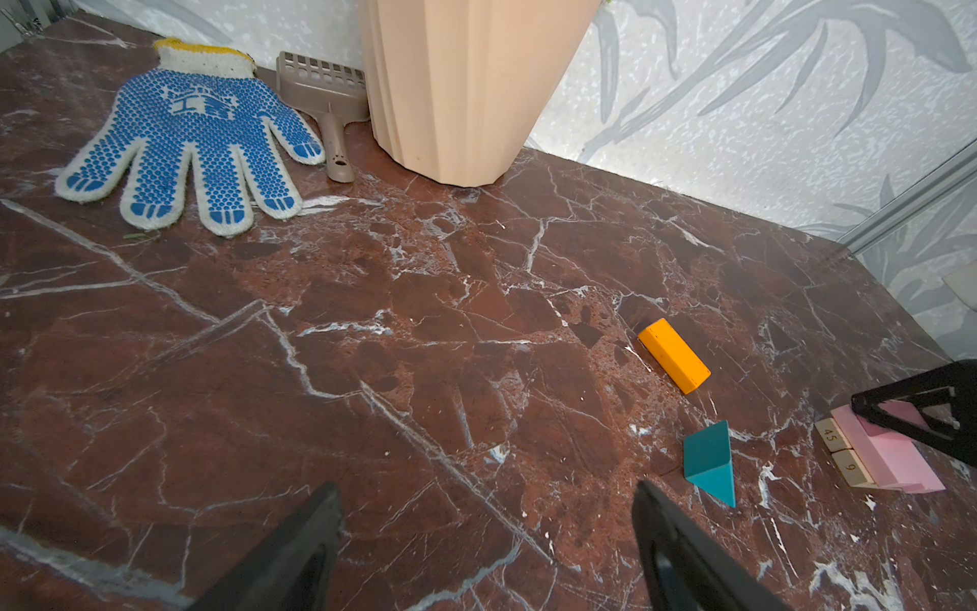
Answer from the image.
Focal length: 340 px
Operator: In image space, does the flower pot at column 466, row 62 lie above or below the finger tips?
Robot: Above
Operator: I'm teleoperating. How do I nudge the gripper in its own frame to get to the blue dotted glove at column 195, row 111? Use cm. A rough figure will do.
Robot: Left 23 cm; up 9 cm; forward 25 cm
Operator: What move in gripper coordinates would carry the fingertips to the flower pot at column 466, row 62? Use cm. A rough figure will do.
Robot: Left 1 cm; up 12 cm; forward 23 cm
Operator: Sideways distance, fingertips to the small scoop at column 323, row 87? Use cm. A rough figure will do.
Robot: Left 15 cm
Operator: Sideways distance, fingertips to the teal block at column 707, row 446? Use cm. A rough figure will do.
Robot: Right 15 cm
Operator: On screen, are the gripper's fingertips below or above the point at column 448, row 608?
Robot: Above
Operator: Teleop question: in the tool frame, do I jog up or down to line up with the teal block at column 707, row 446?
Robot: Down
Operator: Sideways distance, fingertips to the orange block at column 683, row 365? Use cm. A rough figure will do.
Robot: Right 17 cm
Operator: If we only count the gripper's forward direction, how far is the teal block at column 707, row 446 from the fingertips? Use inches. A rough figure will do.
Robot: Roughly 4 in
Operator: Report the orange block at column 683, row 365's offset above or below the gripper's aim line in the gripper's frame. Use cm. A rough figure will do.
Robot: Down 8 cm
